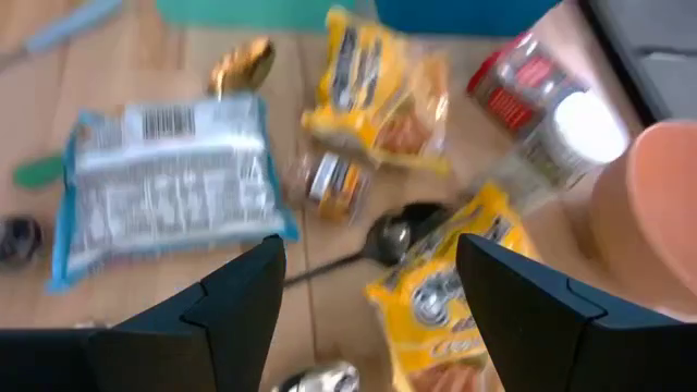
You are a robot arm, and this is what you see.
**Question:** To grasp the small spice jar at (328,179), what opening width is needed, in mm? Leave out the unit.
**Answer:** 53

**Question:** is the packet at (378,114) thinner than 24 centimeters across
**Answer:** yes

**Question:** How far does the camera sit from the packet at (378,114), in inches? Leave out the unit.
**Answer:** 10.3

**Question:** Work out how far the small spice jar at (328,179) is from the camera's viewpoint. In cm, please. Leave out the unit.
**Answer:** 23.4

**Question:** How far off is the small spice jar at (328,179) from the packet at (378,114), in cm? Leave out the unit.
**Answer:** 6.5

